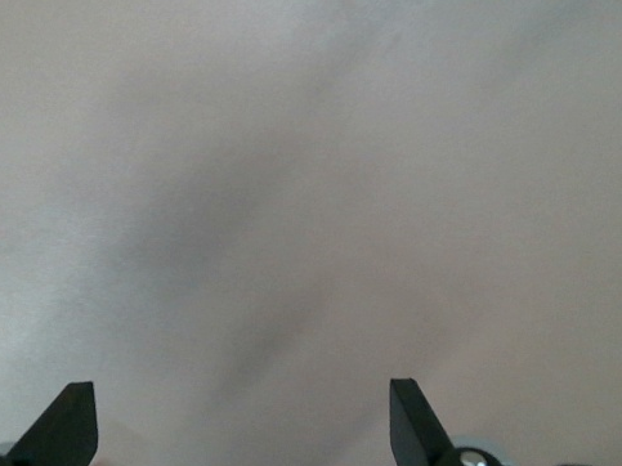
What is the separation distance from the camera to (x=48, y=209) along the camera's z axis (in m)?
0.299

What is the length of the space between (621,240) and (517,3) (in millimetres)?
168

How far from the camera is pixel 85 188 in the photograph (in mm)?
296

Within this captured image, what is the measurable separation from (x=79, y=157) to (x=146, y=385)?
16.7 cm

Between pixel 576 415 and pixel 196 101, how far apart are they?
13.83 inches

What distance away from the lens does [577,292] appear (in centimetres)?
34.8

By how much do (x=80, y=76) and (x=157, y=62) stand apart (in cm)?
4.6

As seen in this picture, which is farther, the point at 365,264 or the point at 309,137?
the point at 365,264

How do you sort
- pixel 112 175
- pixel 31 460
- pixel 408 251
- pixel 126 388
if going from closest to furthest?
pixel 31 460, pixel 112 175, pixel 408 251, pixel 126 388

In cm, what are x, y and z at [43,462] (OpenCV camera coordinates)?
(-6.3, 5.4, 11.4)

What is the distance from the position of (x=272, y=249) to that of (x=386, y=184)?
0.082 m

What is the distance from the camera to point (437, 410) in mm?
376

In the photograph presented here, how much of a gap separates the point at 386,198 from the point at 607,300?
0.171 m

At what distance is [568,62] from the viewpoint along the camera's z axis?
11.48 inches

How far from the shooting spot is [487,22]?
0.280m

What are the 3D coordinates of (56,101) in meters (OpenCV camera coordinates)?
(-0.148, -0.077, 0.275)

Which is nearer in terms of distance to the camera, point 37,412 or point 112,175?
point 112,175

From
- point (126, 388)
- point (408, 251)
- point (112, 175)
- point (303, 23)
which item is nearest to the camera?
point (303, 23)

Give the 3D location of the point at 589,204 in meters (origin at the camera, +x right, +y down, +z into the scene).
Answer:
(0.175, -0.019, 0.325)

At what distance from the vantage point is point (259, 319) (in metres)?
0.338

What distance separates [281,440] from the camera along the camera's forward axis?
0.377m

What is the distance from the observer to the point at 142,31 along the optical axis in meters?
0.266

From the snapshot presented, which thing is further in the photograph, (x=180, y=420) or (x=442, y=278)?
(x=180, y=420)
